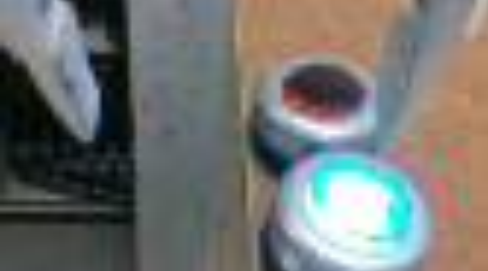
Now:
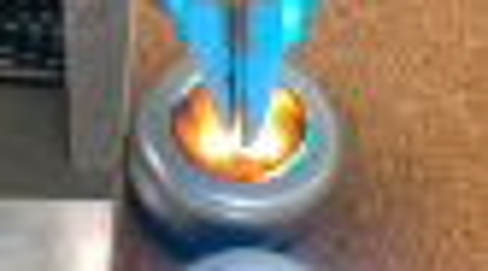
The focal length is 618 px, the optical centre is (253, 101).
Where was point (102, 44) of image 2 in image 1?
[168, 168]
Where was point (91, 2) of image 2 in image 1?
[158, 131]
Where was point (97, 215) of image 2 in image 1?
out of view
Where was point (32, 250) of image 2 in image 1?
out of view
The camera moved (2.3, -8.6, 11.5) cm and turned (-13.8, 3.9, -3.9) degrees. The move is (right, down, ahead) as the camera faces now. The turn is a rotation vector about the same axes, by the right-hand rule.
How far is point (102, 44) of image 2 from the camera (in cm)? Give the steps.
Match in image 1: (168, 168)
Lens distortion: small
Corrected for the turn = (168, 168) rotated by (13.8, -3.9, 3.9) degrees = (125, 11)
Parallax in y = 11 − 44 = -33 px
Pixels from centre = 11 − 101 = -90 px
Depth = (focal length × move down − pixels from centre × move ahead) ÷ parallax = (618 × (-8.6) − (-90) × 11.5) ÷ (-33) = (-5314.8 − (-1035)) ÷ (-33) = -4279.8 ÷ (-33) = 129.7 cm
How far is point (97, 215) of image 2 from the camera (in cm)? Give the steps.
Match in image 1: out of view, so can't triangulate
Depth ≈ 66.9 cm
